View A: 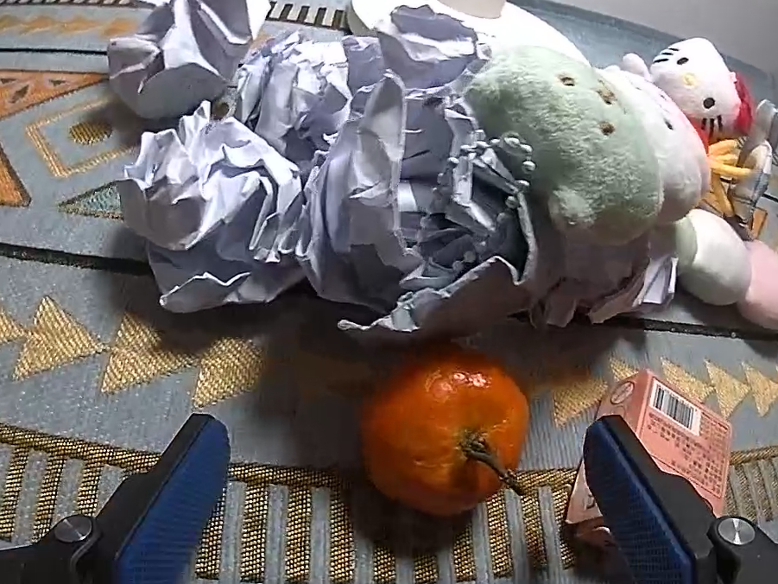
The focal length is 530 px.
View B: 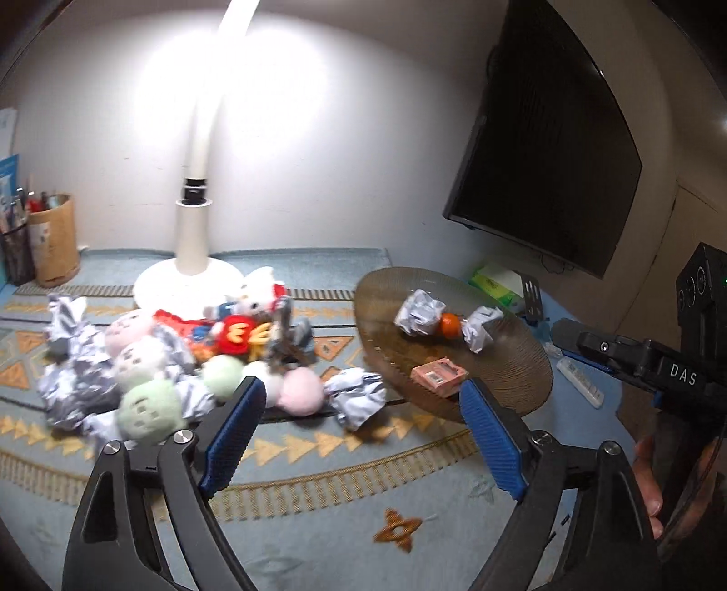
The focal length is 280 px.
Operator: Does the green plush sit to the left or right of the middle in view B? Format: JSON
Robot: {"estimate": "left"}
